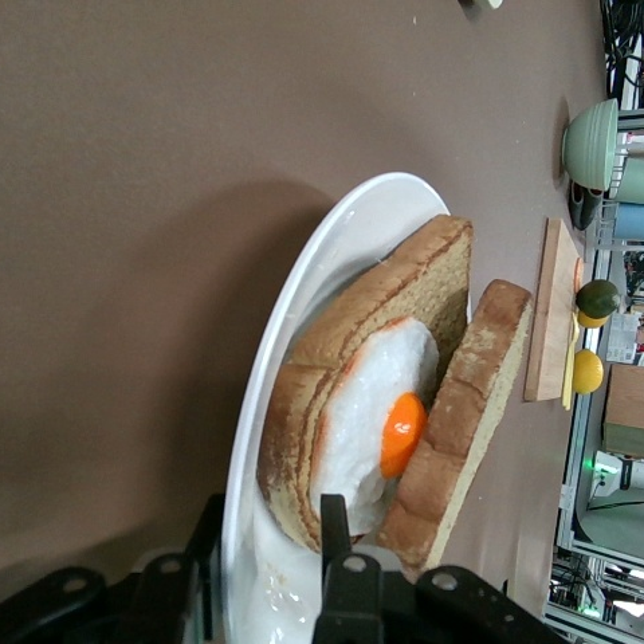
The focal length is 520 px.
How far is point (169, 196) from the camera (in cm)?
14.9
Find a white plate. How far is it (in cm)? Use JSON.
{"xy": [271, 576], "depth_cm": 18.1}
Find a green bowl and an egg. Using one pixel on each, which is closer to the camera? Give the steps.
Green bowl: pixel (591, 134), depth ≈ 68.2 cm
Egg: pixel (376, 415), depth ≈ 19.4 cm
Compare the depths: 19.4 < 68.2
Answer: egg
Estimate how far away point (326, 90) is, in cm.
21.1
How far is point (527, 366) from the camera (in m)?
0.68
